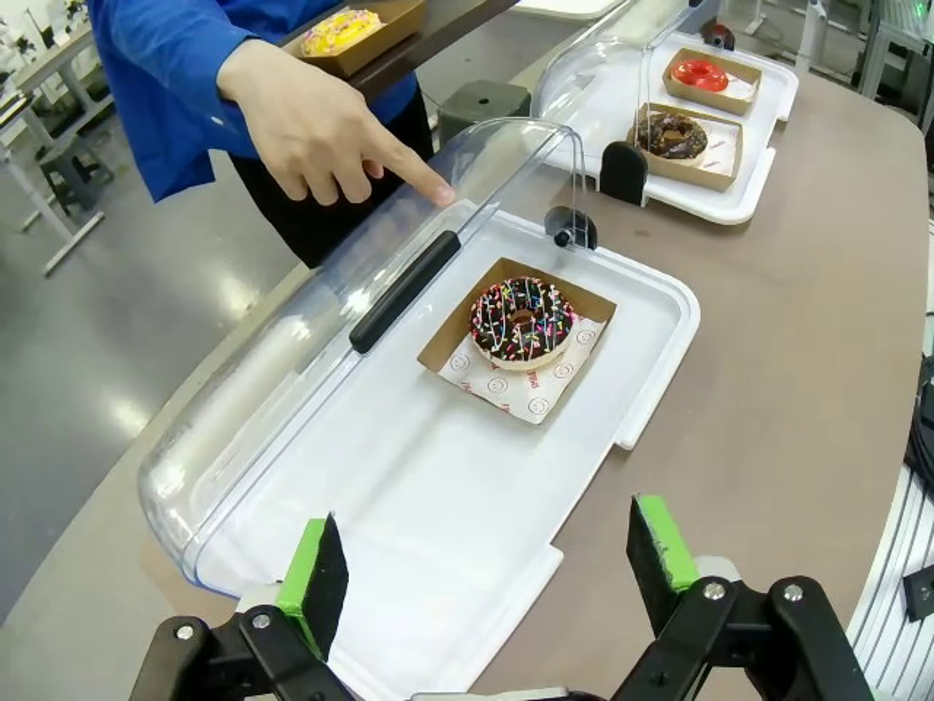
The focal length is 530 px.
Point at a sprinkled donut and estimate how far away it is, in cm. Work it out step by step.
Position in the image: (520, 320)
Edges: (470, 323), (572, 323)
Apparent size = 572 − 470 = 102 px
Real size ≈ 9.2 cm
Distance = focal length × real size / apparent size = 530 × 9.2 / 102 = 47.8 cm
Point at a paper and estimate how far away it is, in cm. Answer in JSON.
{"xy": [527, 395], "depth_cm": 46.3}
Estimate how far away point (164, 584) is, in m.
0.422
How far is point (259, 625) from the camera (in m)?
0.091
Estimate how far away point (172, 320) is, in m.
1.932
